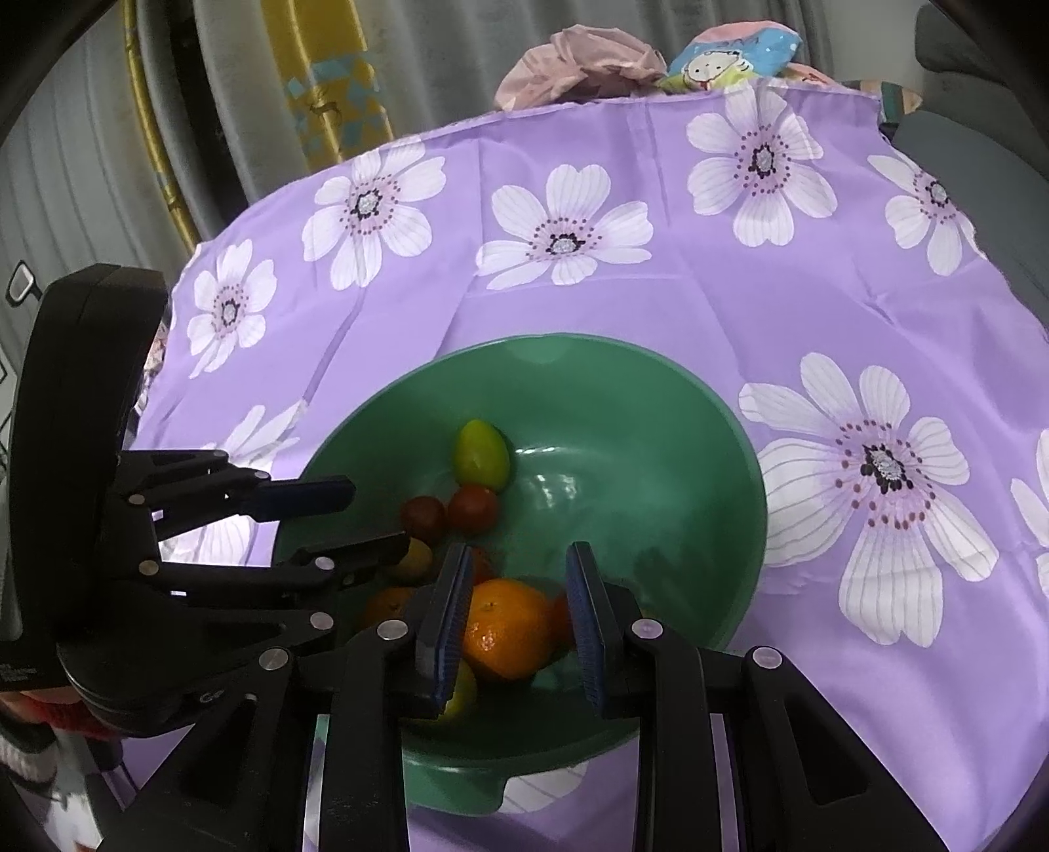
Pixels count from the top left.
1. How wide do my fingers need to spread to hold the green fruit at (482, 457)? Roughly is fine. Tell me briefly.
Measured across, the green fruit at (482, 457) comes to 3 centimetres.
2. Tell me which of the green fruit at (482, 457) and the purple cloth sits nearer to the lens. Use a full sentence.
For the green fruit at (482, 457) versus the purple cloth, closer to the camera is the green fruit.
3. Which of the orange at (508, 643) and the green bowl is the camera farther from? Use a full sentence.
Measured from the camera, the farther of the orange at (508, 643) and the green bowl is the green bowl.
